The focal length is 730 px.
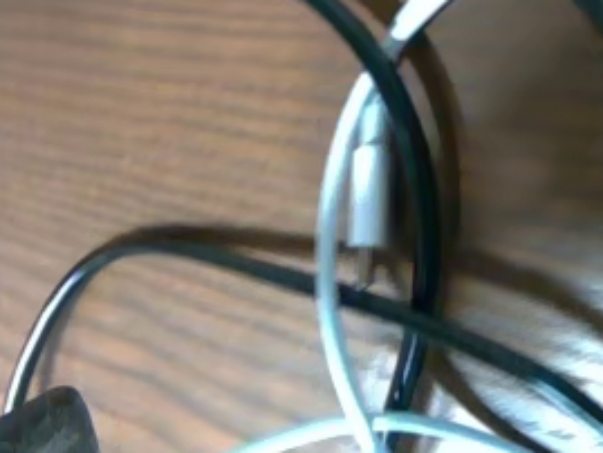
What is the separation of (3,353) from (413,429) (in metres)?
0.12

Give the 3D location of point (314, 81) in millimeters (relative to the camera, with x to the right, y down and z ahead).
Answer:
(3, -27, 137)

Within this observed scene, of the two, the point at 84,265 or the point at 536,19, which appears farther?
the point at 84,265

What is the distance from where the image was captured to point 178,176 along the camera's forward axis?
0.527ft

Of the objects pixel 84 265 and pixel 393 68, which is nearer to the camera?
pixel 393 68

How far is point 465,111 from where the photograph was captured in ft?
0.39

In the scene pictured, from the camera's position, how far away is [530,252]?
4.53 inches

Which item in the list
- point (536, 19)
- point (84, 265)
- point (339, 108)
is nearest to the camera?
point (536, 19)

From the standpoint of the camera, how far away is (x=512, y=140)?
4.51 inches

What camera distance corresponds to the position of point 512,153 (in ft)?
0.38

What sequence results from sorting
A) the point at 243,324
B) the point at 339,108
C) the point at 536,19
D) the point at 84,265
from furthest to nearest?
the point at 84,265, the point at 243,324, the point at 339,108, the point at 536,19

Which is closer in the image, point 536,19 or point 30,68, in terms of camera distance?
point 536,19

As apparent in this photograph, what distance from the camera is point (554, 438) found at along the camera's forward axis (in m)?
0.12

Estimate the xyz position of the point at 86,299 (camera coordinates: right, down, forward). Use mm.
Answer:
(-49, 17, 183)

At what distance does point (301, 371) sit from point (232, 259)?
27mm

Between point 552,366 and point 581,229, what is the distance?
0.02 meters

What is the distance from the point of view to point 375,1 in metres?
0.13

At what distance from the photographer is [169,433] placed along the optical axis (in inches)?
6.77

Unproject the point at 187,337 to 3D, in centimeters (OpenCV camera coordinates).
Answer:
(-2.4, 2.4, 16.5)

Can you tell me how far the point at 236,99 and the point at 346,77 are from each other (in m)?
0.03

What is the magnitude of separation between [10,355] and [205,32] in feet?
0.34

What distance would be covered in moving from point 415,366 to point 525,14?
0.06 m

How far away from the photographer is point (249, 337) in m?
0.15
